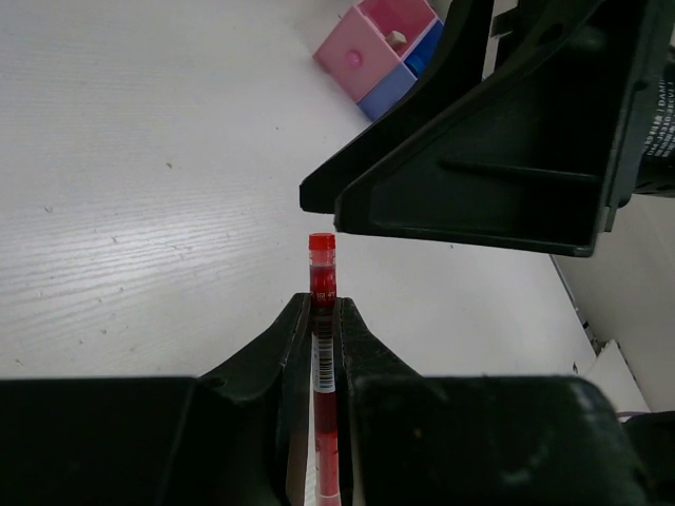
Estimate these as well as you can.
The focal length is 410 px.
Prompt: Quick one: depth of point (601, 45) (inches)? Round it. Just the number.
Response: 5

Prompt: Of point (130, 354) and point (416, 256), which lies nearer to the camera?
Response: point (130, 354)

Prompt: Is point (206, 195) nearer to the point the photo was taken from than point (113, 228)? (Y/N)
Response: N

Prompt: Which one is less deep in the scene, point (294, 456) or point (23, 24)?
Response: point (294, 456)

